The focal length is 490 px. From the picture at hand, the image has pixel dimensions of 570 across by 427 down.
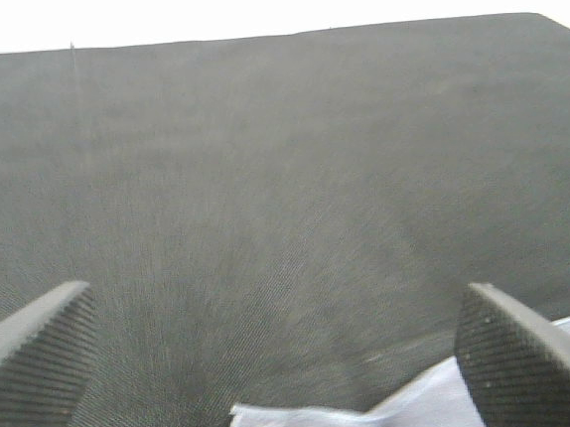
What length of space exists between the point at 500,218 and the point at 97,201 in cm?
36.5

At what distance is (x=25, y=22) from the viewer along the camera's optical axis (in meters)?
0.625

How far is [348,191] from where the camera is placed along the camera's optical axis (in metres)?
0.468

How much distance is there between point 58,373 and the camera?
0.335 ft

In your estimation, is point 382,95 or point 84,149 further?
point 382,95

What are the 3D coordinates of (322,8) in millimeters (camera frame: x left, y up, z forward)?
(-58, 321, 757)

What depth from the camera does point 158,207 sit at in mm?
440

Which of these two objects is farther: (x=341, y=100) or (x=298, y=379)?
(x=341, y=100)

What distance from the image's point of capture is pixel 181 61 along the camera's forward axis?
2.131 feet

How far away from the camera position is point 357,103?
591 mm

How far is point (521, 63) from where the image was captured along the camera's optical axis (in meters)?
0.695

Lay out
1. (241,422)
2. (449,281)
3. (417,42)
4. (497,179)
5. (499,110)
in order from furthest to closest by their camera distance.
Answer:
(417,42), (499,110), (497,179), (449,281), (241,422)

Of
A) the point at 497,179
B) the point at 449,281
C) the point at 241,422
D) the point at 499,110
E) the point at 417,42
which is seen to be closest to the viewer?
the point at 241,422

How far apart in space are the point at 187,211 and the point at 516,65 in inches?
20.68

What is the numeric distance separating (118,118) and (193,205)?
0.170 meters

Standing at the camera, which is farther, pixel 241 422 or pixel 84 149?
pixel 84 149

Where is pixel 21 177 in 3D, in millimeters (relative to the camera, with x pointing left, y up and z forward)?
(247, 34, 460)

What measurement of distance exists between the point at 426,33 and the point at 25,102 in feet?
1.892

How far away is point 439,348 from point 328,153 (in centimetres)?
23.3

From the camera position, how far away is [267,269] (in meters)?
0.395

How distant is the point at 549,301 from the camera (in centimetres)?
38.5

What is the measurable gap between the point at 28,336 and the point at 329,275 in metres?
0.314

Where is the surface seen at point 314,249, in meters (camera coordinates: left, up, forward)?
(-0.024, -0.030, 0.412)
